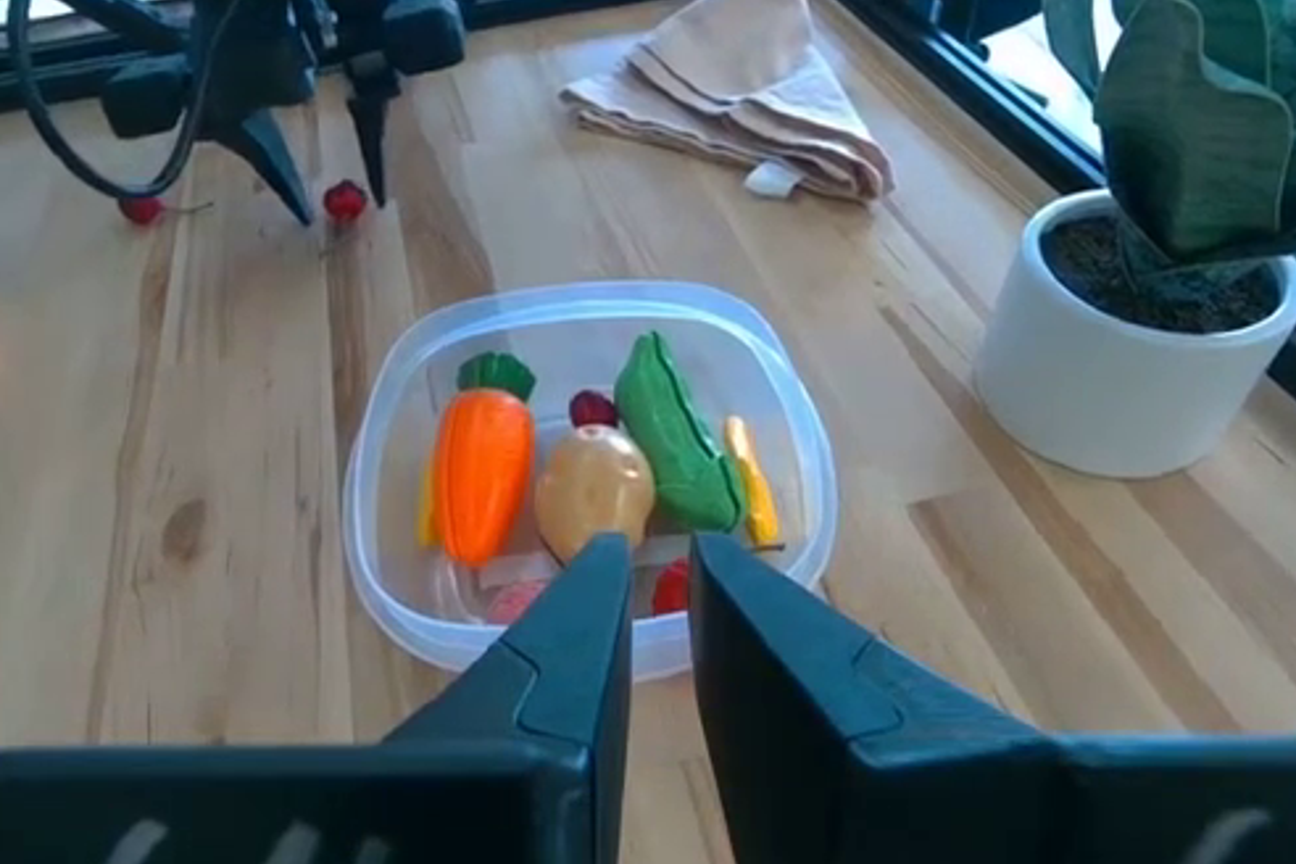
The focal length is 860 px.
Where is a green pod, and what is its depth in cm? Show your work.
Pixel: (696, 480)
Edges: (646, 456), (705, 422)
Apparent size = √((705 - 646)² + (456 - 422)²) = 68 px
Actual size ≈ 2.7 cm
Distance = focal length × actual size / apparent size = 860 × 2.7 / 68 = 34.1 cm
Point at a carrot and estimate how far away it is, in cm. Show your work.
Pixel: (480, 462)
Edges: (435, 448), (530, 470)
Apparent size = √((530 - 435)² + (470 - 448)²) = 98 px
Actual size ≈ 3.9 cm
Distance = focal length × actual size / apparent size = 860 × 3.9 / 98 = 34.2 cm
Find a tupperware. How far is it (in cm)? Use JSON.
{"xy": [725, 351], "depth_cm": 38.2}
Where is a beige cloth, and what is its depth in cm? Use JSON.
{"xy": [725, 93], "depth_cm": 59.4}
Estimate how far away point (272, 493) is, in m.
0.383
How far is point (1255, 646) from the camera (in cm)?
30.4
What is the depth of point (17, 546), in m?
0.370
